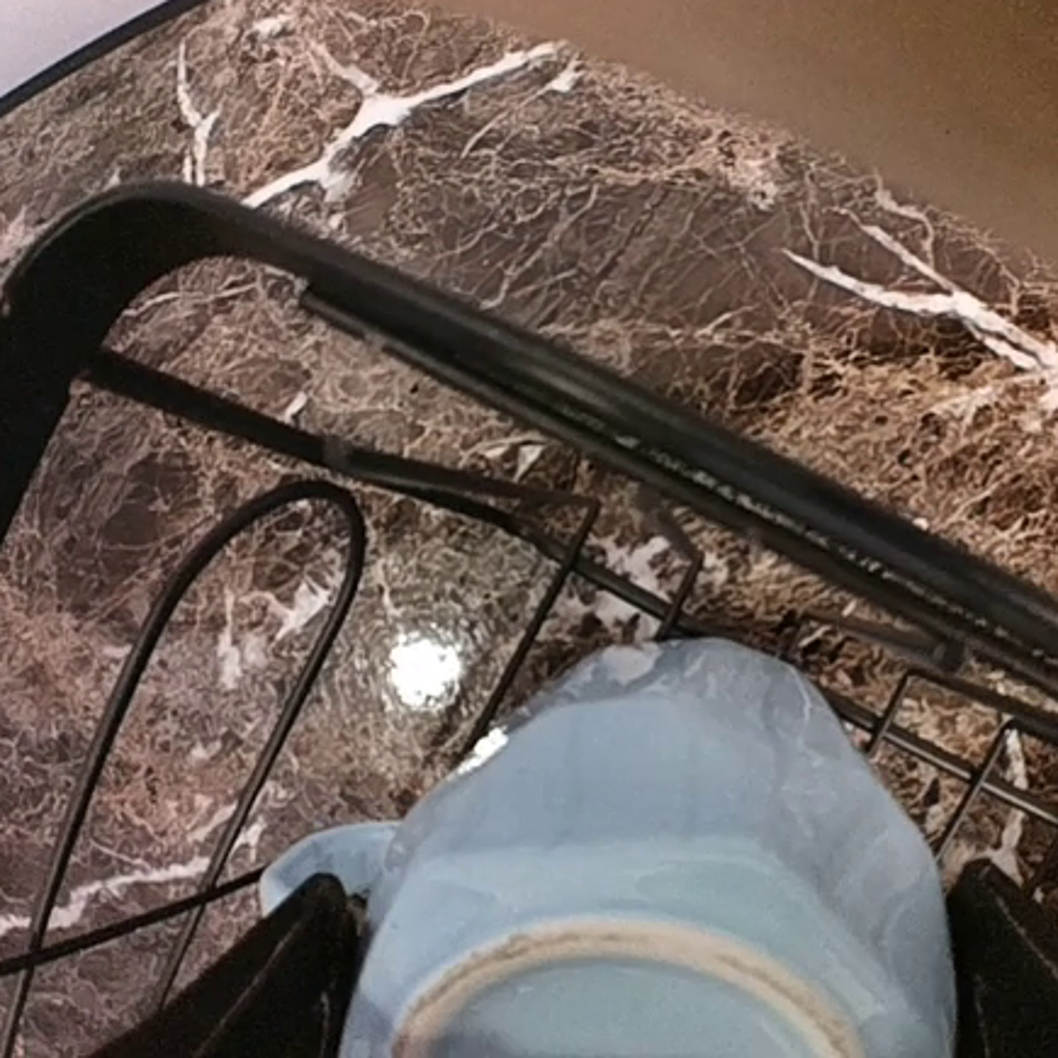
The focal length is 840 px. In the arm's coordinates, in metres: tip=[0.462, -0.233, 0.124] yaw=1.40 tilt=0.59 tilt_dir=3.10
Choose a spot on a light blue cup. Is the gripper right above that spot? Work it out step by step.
Light blue cup: pixel (655, 828)
Going straight down, the gripper lands at: (654, 919)
Gap right in the image ≈ 0.002 m
Gap up in the image ≈ 0.018 m
Image right, in the arm's axes = (cos(yaw), sin(yaw)) = (cos(1.40), sin(1.40)) = (0.170, 0.985)
Image up, in the arm's axes = (-sin(yaw), cos(yaw)) = (-0.985, 0.170)
Move = gap right × image right + gap up × image up = 0.002 × (0.170, 0.985) + 0.018 × (-0.985, 0.170) = (-0.017, 0.005) m
Target = tip + move = (0.462, -0.233) + (-0.017, 0.005) = (0.445, -0.228) m
Distance to move = √((-0.017)² + 0.005²) = 0.018 m
Lined up (within 0.02 m)? 0.018 < 0.02, so yes
